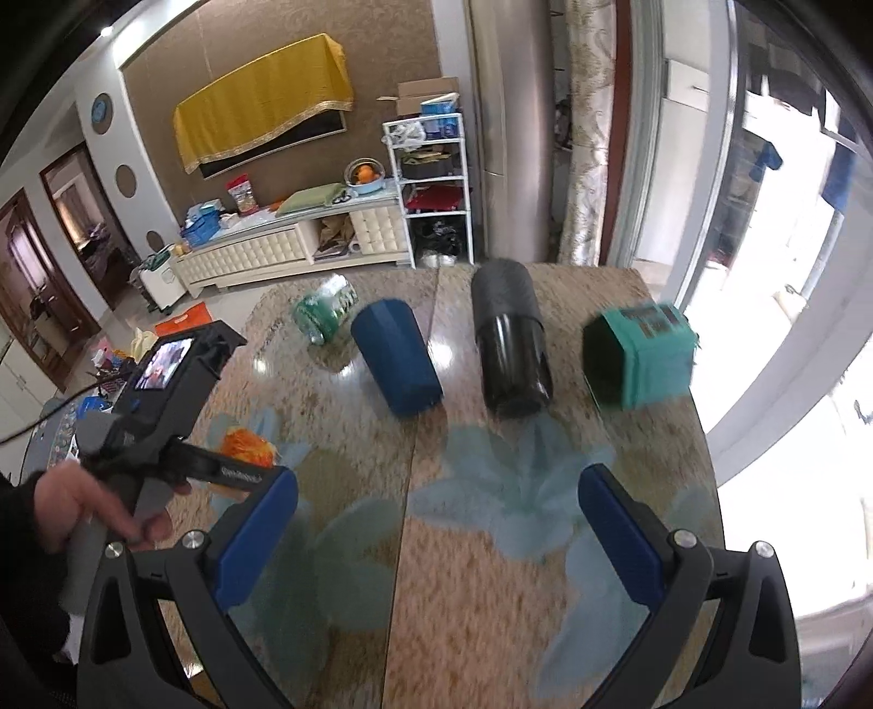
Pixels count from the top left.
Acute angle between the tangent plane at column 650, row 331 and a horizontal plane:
1 degree
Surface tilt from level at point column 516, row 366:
14 degrees
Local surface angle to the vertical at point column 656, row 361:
32 degrees
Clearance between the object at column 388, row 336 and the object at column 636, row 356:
14.9 cm
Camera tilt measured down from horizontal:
49 degrees
